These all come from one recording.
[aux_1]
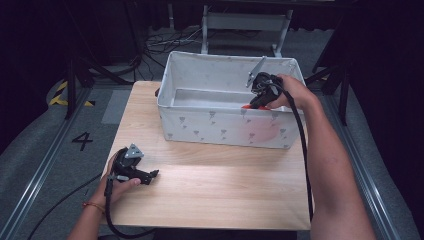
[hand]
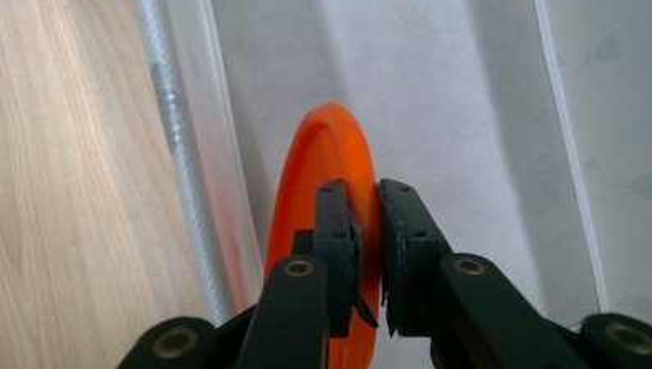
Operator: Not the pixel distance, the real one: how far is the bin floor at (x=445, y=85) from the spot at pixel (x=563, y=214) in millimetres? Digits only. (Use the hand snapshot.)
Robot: 146
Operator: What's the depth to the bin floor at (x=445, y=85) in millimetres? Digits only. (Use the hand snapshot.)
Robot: 284
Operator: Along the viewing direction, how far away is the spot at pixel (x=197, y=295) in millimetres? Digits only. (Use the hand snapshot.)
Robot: 258
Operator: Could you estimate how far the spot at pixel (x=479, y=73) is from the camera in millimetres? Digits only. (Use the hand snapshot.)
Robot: 287
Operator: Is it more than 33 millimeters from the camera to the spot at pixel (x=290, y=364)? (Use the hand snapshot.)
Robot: Yep
